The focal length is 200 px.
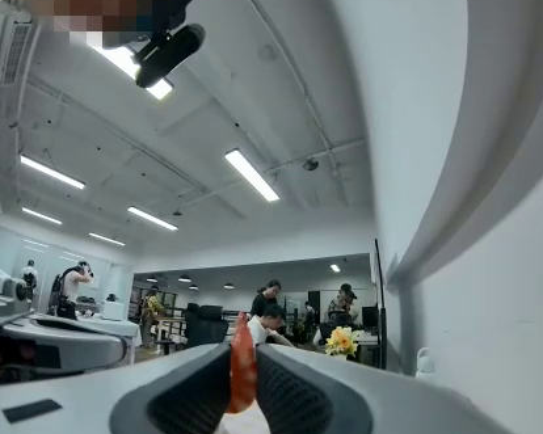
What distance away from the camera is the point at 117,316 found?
6.954 feet

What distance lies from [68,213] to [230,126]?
6317mm

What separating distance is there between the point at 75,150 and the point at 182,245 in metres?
3.889

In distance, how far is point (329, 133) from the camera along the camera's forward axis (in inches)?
91.95

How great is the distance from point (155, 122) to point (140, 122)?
22.4 cm

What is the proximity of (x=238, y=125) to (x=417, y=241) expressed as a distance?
2438mm

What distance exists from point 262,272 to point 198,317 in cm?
382.0

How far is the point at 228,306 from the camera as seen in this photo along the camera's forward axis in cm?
530.4

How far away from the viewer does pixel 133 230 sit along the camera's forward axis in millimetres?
5752

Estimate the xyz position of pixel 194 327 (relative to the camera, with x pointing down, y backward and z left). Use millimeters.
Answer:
(1219, -1867, 839)

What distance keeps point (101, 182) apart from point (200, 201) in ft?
8.256

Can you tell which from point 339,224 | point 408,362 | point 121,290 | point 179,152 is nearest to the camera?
point 408,362

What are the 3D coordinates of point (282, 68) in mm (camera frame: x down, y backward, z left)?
(-1489, -1810, -147)

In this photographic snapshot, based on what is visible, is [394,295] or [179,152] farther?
[179,152]

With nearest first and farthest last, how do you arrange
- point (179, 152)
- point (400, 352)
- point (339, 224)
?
point (400, 352) < point (179, 152) < point (339, 224)

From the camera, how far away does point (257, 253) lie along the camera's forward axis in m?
4.344

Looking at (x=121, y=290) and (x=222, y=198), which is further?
(x=121, y=290)

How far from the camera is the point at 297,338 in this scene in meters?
4.534

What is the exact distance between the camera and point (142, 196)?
14.286 ft

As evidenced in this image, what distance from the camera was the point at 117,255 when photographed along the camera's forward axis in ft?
17.168

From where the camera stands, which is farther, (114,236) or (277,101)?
(114,236)

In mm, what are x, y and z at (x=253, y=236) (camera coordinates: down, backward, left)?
(453, -4569, 407)

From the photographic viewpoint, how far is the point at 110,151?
2.956 metres
